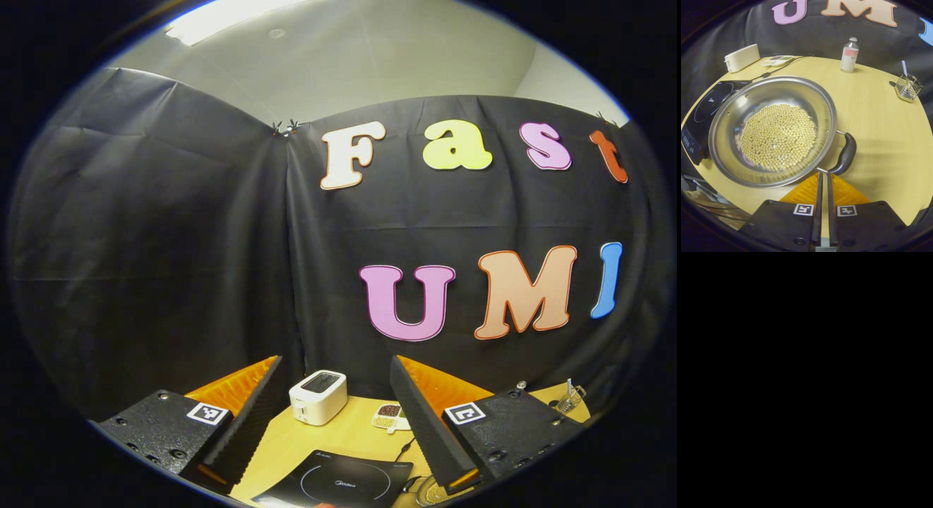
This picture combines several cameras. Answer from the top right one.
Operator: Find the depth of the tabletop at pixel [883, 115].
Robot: 25.5 cm
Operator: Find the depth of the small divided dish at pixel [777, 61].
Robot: 45.6 cm
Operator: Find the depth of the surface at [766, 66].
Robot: 46.6 cm
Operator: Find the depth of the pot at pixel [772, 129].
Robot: 23.6 cm
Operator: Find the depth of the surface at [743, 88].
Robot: 23.8 cm
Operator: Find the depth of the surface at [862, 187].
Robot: 15.8 cm
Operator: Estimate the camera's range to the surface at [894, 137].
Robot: 21.1 cm
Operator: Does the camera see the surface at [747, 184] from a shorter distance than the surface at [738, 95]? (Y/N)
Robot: Y
